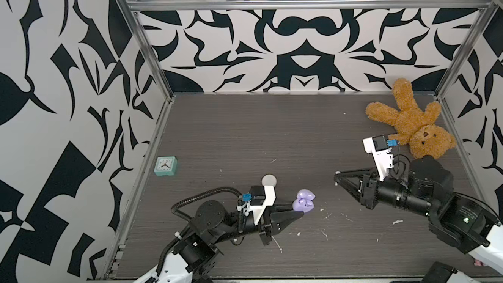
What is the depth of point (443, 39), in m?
1.097
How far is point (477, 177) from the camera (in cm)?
105.1
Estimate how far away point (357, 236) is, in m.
0.865
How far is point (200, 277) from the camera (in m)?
0.595
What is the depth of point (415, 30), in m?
1.068
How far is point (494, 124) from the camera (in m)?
0.963
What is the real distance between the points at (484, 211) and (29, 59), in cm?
94.7
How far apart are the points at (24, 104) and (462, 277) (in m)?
1.016
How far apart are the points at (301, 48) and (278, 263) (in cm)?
75.7
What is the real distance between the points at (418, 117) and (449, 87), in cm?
30.9
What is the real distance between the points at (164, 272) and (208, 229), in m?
0.108
